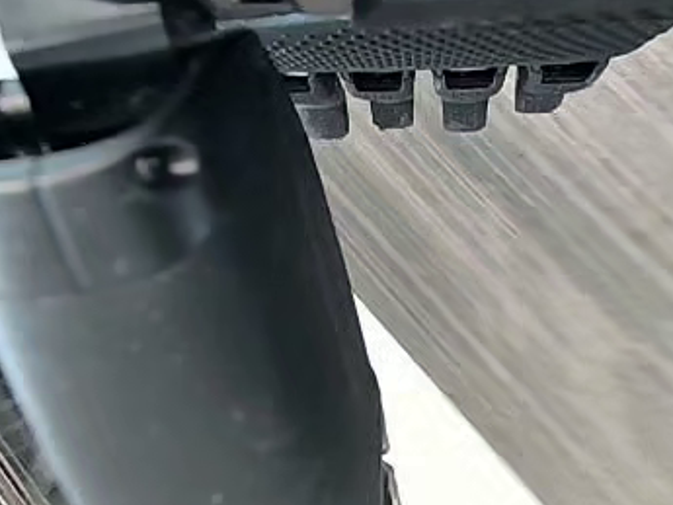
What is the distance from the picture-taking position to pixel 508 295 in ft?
2.604

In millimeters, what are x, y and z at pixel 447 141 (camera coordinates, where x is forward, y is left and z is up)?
(786, -151, 151)

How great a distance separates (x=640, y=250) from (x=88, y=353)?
0.727 meters

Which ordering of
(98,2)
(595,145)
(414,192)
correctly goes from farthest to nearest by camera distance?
(414,192) → (595,145) → (98,2)

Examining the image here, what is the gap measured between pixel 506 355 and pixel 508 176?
260 mm

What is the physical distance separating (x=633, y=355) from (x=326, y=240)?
758 millimetres

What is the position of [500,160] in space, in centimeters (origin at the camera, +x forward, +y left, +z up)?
(74.6, -21.3, 11.9)

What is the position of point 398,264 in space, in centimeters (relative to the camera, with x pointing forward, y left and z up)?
(89.3, -9.6, -1.8)

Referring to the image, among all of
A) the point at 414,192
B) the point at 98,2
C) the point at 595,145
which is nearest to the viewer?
the point at 98,2

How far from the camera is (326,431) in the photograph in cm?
6.2

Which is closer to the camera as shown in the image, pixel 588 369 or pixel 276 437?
pixel 276 437

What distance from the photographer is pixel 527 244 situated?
75.5 cm

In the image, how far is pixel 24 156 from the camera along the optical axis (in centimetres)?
5.0

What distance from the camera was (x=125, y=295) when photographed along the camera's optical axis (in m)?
0.049

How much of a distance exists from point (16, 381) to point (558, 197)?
0.730 meters

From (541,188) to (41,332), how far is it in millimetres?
734

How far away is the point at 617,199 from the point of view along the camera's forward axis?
26.38 inches

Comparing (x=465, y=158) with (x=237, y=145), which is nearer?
(x=237, y=145)

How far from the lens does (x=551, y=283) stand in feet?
2.460

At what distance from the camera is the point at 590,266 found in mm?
711

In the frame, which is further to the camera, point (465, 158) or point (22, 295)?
point (465, 158)

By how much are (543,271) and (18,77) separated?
764 millimetres

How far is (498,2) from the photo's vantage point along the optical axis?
55 mm
